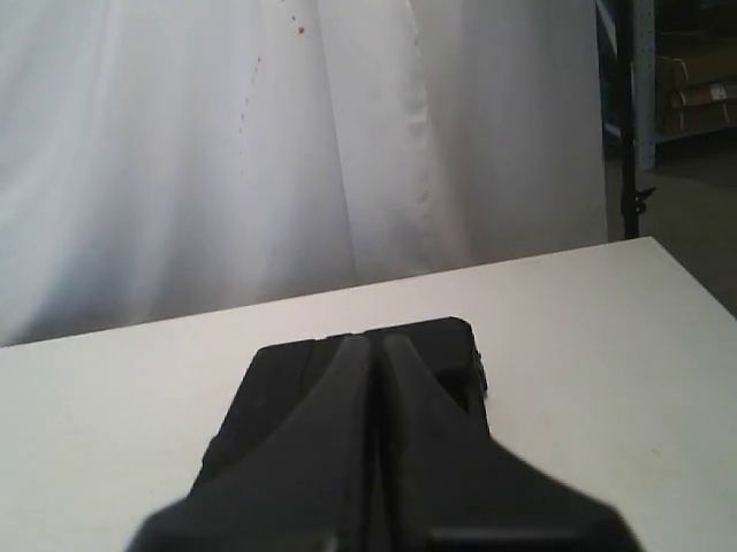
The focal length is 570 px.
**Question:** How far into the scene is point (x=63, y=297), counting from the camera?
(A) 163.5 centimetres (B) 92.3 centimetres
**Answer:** (B) 92.3 centimetres

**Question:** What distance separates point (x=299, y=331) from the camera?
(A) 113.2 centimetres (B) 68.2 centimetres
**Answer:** (B) 68.2 centimetres

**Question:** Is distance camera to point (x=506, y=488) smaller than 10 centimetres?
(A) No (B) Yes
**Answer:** (B) Yes

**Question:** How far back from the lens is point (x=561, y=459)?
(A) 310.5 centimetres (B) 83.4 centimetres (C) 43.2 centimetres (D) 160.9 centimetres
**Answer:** (C) 43.2 centimetres

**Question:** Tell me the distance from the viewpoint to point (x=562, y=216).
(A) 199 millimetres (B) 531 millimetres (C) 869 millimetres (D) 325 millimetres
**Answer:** (C) 869 millimetres

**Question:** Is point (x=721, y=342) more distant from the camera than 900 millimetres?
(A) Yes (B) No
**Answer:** (B) No

